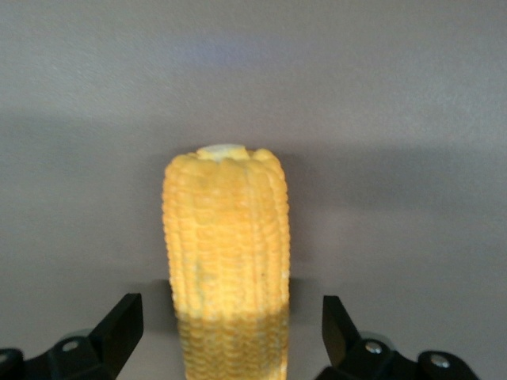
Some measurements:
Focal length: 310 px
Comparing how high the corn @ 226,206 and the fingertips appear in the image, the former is higher.
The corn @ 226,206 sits 7.9 cm from the gripper's fingertips.
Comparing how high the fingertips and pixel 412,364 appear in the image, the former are higher.
